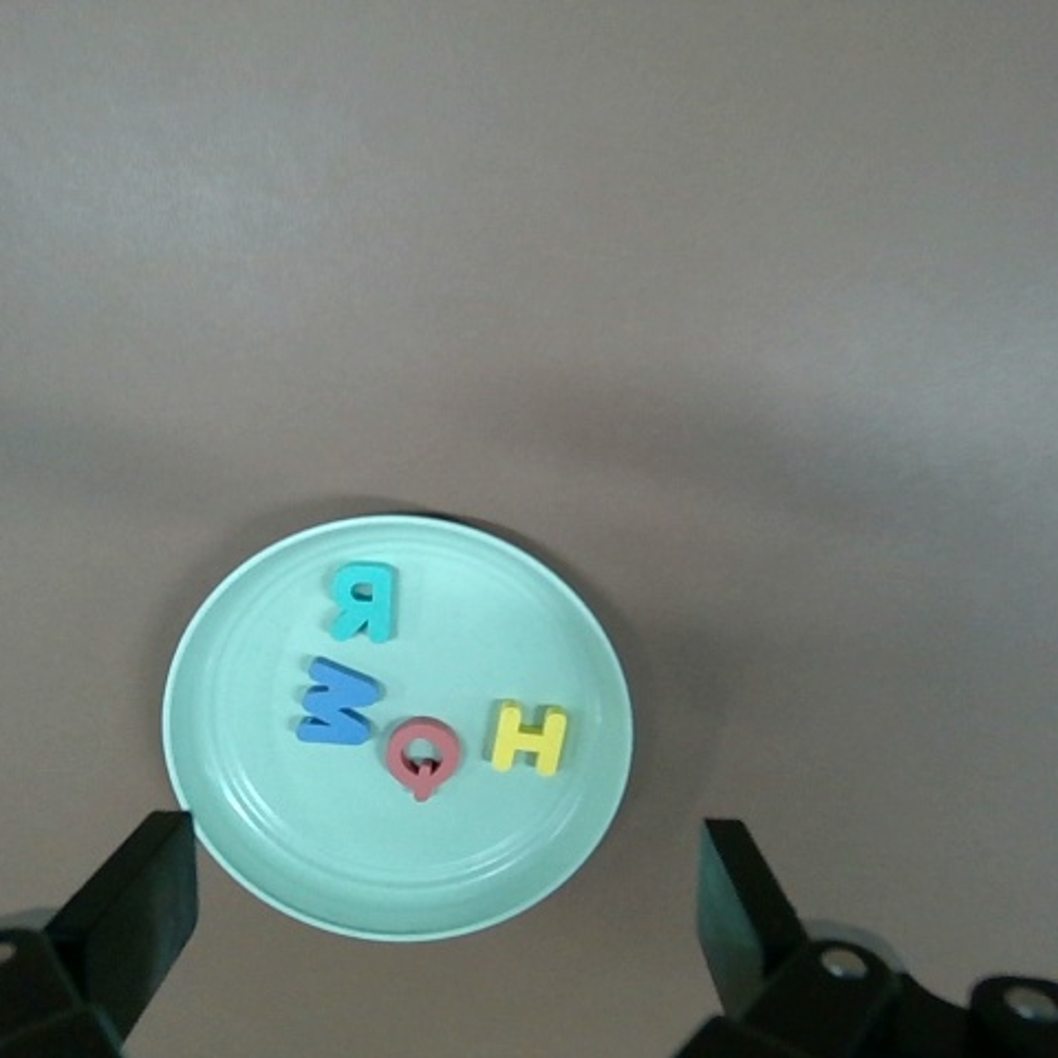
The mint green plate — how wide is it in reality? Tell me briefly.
The mint green plate is roughly 19.9 cm across.
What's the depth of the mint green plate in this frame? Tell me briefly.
The mint green plate lies at roughly 39.8 cm from the camera.
